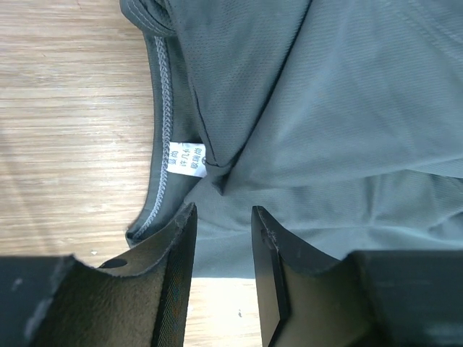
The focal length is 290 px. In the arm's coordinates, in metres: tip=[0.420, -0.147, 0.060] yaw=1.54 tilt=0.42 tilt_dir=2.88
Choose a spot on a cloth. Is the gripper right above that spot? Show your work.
Cloth: at (322, 105)
Spot straight below the gripper: (222, 190)
Error right in the picture: about 0.052 m
Error up in the picture: about 0.050 m
Picture right, in the arm's axes = (cos(yaw), sin(yaw)) = (cos(1.54), sin(1.54)) = (0.031, 1.000)
Picture up, in the arm's axes = (-sin(yaw), cos(yaw)) = (-1.000, 0.031)
Move = error right * picture right + error up * picture up = 0.052 * (0.031, 1.000) + 0.050 * (-1.000, 0.031) = (-0.048, 0.054) m
New position = tip + move = (0.420, -0.147) + (-0.048, 0.054) = (0.372, -0.093) m
Length of the move = sqrt((-0.048)^2 + 0.054^2) = 0.072 m
Lined up (within 0.02 m)? 0.072 >= 0.02, so no
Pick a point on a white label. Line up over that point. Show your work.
White label: at (187, 157)
Spot straight below the gripper: (222, 190)
Error right in the picture: about -0.021 m
Error up in the picture: about 0.013 m
Picture right, in the arm's axes = (cos(yaw), sin(yaw)) = (cos(1.54), sin(1.54)) = (0.031, 1.000)
Picture up, in the arm's axes = (-sin(yaw), cos(yaw)) = (-1.000, 0.031)
Move = error right * picture right + error up * picture up = -0.021 * (0.031, 1.000) + 0.013 * (-1.000, 0.031) = (-0.014, -0.021) m
New position = tip + move = (0.420, -0.147) + (-0.014, -0.021) = (0.406, -0.168) m
Length of the move = sqrt((-0.014)^2 + (-0.021)^2) = 0.025 m
Already lined up (within 0.02 m)? 0.025 >= 0.02, so no
